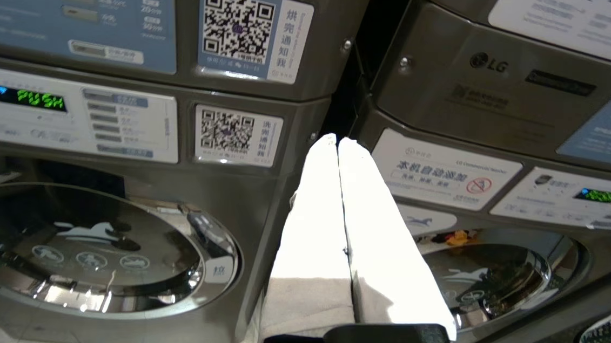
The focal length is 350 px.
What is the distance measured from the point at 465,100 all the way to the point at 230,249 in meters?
0.451

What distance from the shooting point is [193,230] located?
1.928ft

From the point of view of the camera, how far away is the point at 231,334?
3.243 ft

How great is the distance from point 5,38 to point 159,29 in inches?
5.56

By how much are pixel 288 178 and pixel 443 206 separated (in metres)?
0.232

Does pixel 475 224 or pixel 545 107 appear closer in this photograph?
pixel 545 107

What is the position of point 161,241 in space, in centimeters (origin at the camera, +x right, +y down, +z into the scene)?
(-25.4, 12.3, 62.3)

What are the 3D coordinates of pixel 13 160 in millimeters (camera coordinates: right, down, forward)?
(-381, -14, 458)

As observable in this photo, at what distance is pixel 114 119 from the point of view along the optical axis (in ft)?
1.297

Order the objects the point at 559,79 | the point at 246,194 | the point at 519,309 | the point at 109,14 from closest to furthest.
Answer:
1. the point at 109,14
2. the point at 559,79
3. the point at 246,194
4. the point at 519,309

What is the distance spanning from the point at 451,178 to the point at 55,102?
480 millimetres

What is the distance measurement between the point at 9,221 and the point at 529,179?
801mm

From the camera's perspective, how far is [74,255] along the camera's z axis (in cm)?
65.0

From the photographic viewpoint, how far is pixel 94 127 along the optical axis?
1.318ft

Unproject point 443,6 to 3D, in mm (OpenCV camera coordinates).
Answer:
(127, -152, 327)

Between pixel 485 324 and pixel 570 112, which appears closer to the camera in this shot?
pixel 570 112

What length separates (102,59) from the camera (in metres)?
0.340

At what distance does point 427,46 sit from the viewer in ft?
1.164

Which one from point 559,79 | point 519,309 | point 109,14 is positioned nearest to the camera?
point 109,14

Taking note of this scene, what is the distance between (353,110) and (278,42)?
164 mm

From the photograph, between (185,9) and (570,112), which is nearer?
(185,9)

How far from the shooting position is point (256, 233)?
0.599 meters

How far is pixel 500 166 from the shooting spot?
18.06 inches
